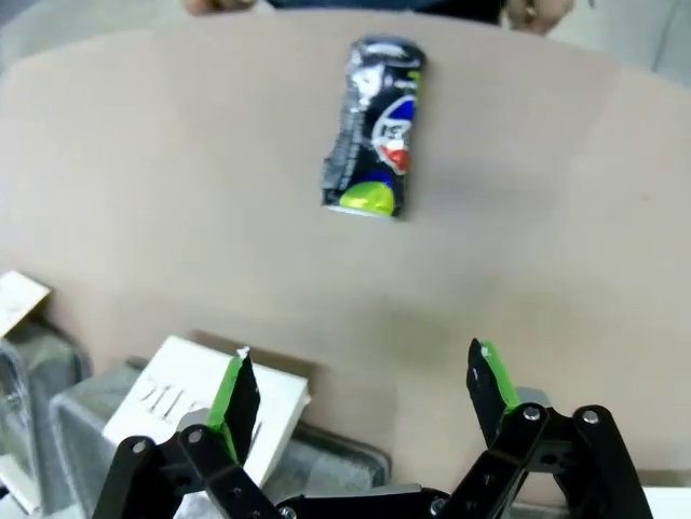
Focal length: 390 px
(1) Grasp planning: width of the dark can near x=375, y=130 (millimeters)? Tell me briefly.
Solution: The real width of the dark can near x=375, y=130 is roughly 43 millimeters.
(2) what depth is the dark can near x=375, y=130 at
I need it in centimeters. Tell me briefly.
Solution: From the lens, the dark can near x=375, y=130 is about 22.0 centimeters away.
